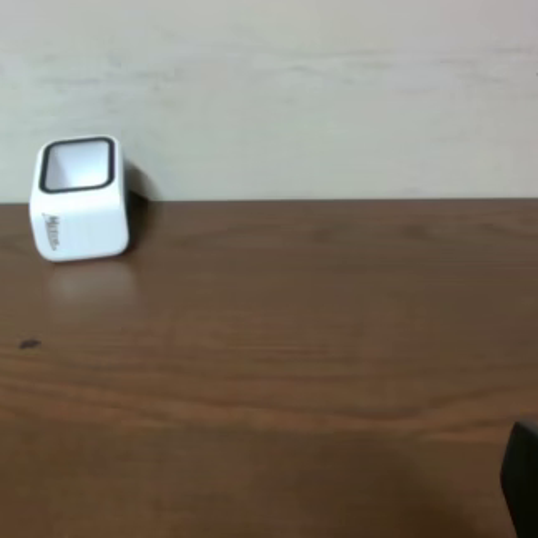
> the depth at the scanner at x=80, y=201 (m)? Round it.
0.49
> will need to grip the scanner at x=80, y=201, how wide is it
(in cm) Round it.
10
